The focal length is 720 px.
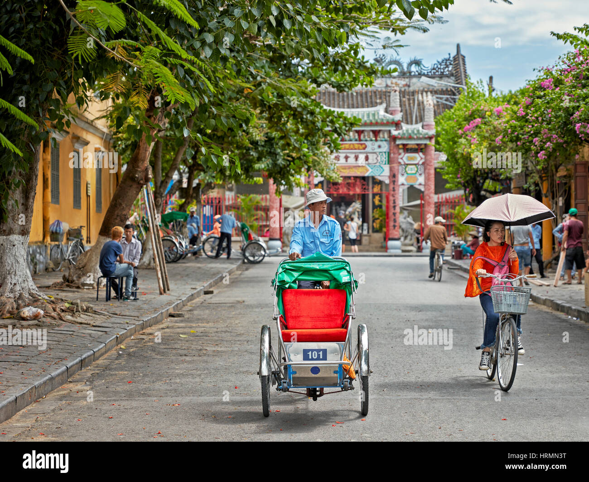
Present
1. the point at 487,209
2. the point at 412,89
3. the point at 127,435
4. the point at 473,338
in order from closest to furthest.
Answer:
1. the point at 127,435
2. the point at 487,209
3. the point at 473,338
4. the point at 412,89

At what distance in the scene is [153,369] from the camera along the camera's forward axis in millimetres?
7766

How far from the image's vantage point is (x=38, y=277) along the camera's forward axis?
16766 millimetres

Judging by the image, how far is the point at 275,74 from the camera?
1541 centimetres

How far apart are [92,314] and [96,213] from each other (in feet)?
45.6

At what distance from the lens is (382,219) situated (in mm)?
39312

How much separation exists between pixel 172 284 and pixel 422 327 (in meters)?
7.76

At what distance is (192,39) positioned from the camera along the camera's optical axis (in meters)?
7.86

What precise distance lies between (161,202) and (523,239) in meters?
10.2

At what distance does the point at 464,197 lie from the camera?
34.7m

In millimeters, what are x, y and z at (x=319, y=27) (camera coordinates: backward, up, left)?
(-7391, 2177, -257)

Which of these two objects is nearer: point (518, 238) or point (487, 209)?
point (487, 209)

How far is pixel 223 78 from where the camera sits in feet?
38.2

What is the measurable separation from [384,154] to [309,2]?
30.7 meters

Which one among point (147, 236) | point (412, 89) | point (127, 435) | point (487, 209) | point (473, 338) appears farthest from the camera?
point (412, 89)

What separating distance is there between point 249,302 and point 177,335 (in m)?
4.39

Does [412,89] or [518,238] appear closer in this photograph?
[518,238]

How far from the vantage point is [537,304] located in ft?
47.9

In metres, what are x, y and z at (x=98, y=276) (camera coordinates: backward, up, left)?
(-14.80, -0.73, 4.02)

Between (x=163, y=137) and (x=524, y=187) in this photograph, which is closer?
(x=163, y=137)

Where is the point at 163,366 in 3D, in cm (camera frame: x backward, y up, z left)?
(-792, -138, 143)

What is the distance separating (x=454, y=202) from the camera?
3588 centimetres
